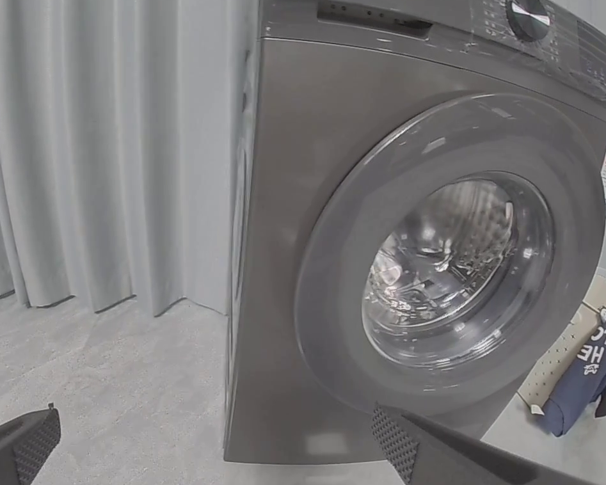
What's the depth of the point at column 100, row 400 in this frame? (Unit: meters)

About 0.627 meters from the camera.

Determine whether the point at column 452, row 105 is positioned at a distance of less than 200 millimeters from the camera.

No

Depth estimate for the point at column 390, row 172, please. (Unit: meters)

About 0.337 meters from the camera.

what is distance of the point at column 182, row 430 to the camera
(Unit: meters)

Estimated at 0.627 meters.

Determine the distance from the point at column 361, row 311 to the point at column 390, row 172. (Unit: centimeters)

It comes to 17.9 centimeters.

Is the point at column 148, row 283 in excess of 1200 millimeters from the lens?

No

